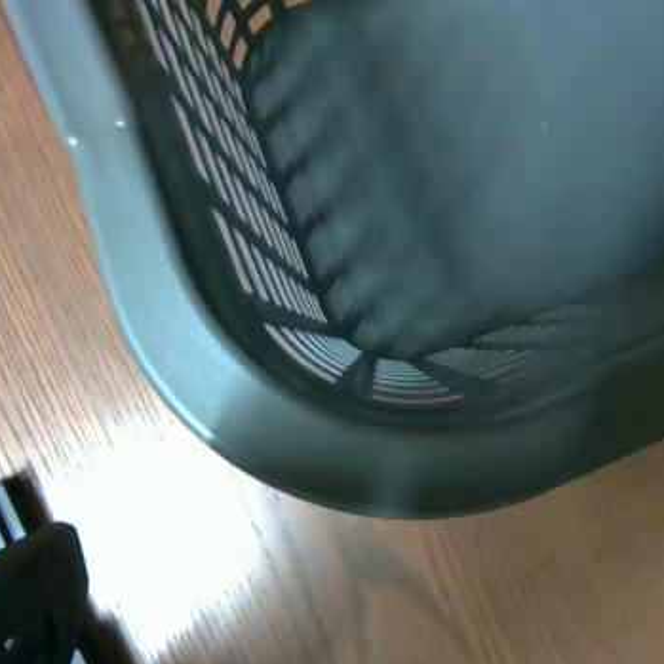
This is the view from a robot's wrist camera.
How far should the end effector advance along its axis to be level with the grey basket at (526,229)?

About 0.329 metres along the axis.

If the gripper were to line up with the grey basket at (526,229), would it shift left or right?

Looks like right.

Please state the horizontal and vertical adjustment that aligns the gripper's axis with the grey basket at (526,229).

Go 0.099 metres to the right and 0.039 metres down.

